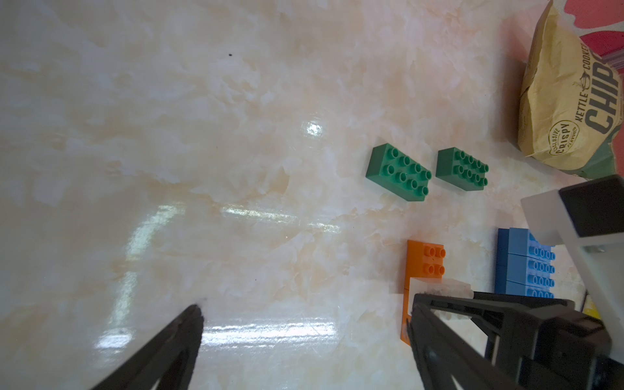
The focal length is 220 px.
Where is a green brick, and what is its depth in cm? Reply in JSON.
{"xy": [395, 171], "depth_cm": 20.3}
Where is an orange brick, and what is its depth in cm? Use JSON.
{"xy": [425, 255], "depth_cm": 22.2}
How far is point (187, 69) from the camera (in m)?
0.155
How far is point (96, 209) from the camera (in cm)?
13.0
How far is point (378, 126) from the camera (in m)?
0.227
